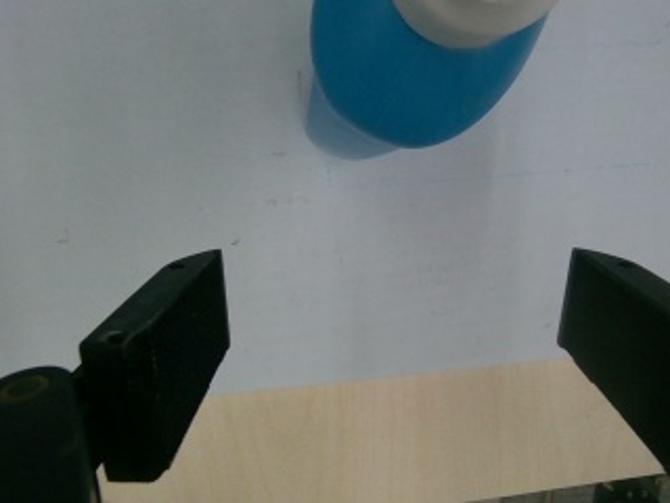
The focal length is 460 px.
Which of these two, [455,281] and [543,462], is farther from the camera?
[543,462]

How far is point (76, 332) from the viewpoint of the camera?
0.879 feet

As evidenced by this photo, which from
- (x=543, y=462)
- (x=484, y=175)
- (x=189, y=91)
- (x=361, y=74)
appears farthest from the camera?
(x=543, y=462)

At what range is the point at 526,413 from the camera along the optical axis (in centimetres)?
30.5

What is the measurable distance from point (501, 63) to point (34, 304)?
275 mm

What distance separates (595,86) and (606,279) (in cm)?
22.4

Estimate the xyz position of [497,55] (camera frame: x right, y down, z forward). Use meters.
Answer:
(0.034, -0.041, 0.093)

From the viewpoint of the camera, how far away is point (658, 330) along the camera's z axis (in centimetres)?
7.2

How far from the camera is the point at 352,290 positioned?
0.275 metres

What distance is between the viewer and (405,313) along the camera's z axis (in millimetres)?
281

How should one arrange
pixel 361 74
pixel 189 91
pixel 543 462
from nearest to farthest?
pixel 361 74
pixel 189 91
pixel 543 462

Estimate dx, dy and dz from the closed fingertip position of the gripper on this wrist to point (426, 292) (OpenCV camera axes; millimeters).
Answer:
(43, 17, 167)

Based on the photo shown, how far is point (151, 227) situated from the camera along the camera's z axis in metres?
0.259

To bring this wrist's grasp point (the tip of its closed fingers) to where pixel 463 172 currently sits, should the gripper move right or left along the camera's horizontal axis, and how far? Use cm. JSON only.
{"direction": "right", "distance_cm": 6.3}

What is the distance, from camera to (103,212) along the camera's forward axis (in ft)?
0.837

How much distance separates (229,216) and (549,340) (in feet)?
0.716

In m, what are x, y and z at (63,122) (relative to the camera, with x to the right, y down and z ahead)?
(-0.143, -0.068, 0.244)

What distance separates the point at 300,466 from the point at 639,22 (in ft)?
1.116

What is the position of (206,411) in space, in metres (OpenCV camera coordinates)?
(-0.080, 0.100, 0.287)

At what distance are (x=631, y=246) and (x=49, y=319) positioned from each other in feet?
1.171

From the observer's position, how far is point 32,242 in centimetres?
25.6

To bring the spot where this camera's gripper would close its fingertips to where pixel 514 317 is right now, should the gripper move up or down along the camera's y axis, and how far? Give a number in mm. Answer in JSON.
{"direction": "down", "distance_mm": 34}

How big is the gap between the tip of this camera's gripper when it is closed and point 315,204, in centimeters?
15.6

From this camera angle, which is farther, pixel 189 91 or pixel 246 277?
pixel 246 277

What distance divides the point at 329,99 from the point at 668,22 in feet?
0.863

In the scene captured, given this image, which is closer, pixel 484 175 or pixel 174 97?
pixel 174 97

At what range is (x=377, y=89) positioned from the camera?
97 millimetres
